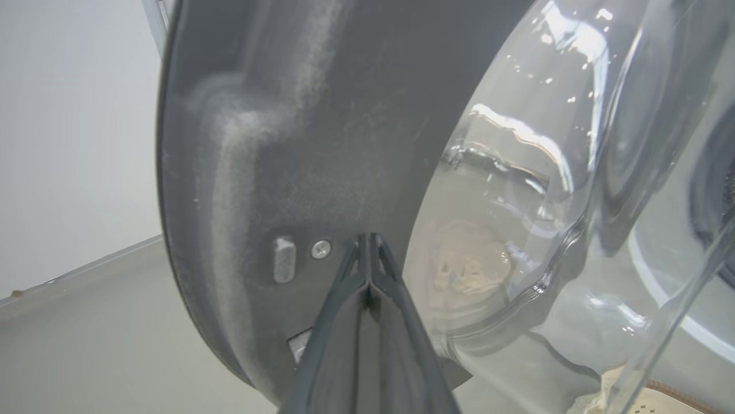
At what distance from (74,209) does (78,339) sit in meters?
0.27

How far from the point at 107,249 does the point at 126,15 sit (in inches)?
19.99

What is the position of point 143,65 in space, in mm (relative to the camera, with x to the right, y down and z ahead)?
(-460, -280, 561)

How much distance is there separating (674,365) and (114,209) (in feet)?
3.50

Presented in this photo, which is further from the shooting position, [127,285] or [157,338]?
[127,285]

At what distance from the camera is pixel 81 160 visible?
1.846ft

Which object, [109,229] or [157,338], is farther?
[109,229]

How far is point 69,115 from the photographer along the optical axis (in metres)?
0.53

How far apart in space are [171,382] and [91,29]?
2.187ft

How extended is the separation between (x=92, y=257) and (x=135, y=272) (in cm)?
9.4

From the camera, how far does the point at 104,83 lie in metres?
0.54

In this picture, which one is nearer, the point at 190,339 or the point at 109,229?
the point at 190,339

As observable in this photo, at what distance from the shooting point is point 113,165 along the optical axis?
0.59 metres

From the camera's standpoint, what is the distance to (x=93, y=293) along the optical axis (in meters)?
0.63

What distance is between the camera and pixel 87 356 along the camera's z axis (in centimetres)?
52.4

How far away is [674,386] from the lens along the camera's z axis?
37.1cm

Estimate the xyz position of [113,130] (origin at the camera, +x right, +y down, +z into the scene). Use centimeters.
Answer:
(-52.9, -14.9, 56.9)

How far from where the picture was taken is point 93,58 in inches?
20.12

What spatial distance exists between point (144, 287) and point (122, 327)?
97mm

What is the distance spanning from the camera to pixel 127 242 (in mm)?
660

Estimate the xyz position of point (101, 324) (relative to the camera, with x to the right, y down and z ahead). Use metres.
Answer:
(-0.560, 0.260, 0.571)
